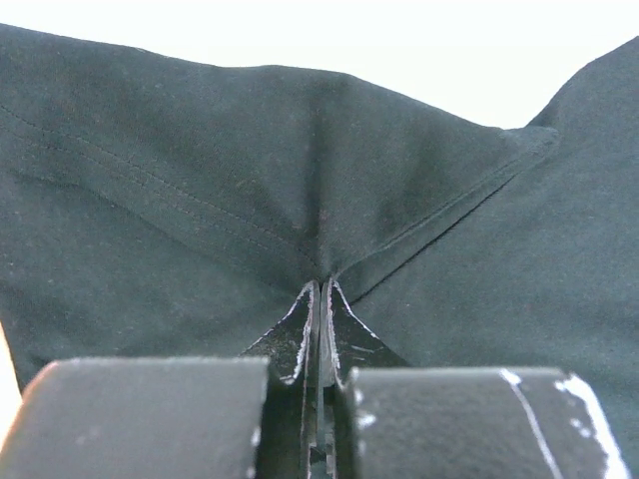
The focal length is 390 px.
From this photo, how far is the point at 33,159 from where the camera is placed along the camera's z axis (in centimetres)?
14.3

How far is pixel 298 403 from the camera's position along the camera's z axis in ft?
0.149

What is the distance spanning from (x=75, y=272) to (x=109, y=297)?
0.057ft

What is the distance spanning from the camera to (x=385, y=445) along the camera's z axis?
1.17 inches

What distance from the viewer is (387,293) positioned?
155 mm

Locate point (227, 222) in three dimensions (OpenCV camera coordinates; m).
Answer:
(-0.036, -0.007, 0.146)

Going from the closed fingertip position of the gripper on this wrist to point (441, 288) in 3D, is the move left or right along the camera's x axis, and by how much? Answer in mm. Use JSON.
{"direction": "right", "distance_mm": 47}

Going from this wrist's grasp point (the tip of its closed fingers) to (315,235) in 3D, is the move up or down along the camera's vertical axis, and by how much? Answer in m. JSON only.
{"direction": "up", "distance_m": 0.021}

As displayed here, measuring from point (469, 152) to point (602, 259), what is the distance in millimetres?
66

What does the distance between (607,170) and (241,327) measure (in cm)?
14.7

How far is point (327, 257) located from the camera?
14.6 cm

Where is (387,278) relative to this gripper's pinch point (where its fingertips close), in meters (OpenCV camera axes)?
(0.026, -0.004, 0.004)

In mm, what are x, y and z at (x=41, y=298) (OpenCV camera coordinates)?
(-121, 25, 165)

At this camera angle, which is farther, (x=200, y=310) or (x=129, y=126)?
(x=200, y=310)

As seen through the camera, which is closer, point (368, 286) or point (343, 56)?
point (343, 56)

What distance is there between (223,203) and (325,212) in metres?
0.038

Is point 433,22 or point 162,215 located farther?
point 162,215

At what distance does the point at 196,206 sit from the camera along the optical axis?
144 mm

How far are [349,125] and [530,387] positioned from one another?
11.0 centimetres

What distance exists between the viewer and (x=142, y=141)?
13.7 centimetres

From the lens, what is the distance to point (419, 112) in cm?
12.7

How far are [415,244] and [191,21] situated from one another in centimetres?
10.7

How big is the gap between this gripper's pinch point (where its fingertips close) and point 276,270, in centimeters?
1.9

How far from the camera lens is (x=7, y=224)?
156mm

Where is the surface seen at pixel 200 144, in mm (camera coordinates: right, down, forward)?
(-43, -33, 133)
